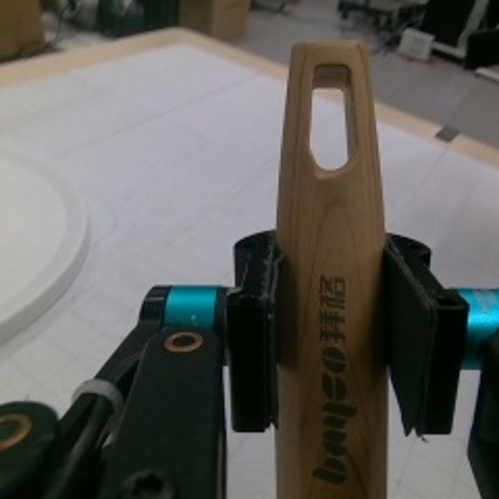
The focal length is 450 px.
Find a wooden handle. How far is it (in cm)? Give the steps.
Pixel: (329, 258)
Edges: (283, 269), (381, 269)
Apparent size = 381 - 283 = 98 px
Real size ≈ 1.7 cm
Distance from the camera = focal length · real size / apparent size = 450 · 1.7 / 98 = 7.8 cm
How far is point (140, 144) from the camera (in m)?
0.392
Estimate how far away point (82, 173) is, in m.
0.345
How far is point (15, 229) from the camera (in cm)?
27.3
